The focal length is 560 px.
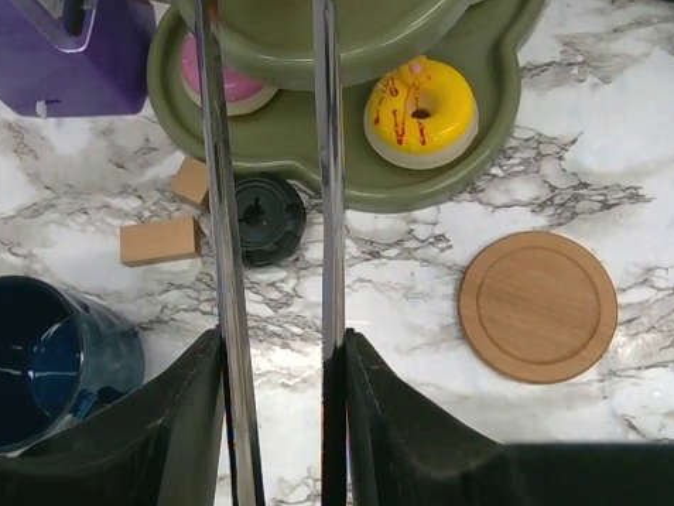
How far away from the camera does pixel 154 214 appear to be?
1.215 ft

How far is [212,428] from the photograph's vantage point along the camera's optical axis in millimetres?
119

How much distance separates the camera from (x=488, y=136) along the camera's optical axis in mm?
347

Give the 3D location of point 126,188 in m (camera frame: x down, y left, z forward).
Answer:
(-0.044, 0.145, 0.377)

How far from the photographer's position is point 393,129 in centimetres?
33.6

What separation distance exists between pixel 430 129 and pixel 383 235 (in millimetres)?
70

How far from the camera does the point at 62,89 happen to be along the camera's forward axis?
364 mm

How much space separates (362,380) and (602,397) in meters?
0.264

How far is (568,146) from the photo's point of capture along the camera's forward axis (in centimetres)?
35.8

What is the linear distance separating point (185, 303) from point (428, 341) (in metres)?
0.155

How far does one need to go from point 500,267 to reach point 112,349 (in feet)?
0.751

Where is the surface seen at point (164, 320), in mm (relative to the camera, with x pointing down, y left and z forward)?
(43, 112, 351)

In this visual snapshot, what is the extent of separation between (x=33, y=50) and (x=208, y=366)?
302 millimetres

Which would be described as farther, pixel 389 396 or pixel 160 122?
pixel 160 122

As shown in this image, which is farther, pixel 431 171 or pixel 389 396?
pixel 431 171

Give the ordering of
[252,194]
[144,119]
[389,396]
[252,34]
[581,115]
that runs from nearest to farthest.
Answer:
[389,396], [252,34], [252,194], [581,115], [144,119]

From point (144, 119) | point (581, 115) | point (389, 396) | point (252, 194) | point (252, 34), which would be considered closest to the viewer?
point (389, 396)

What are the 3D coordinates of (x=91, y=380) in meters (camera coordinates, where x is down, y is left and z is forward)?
(0.064, 0.124, 0.269)

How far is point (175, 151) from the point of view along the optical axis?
380mm

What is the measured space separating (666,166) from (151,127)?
1.103ft

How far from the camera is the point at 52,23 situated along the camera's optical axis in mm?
319

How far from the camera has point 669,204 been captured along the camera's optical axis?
0.343m

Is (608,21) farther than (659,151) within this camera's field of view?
Yes
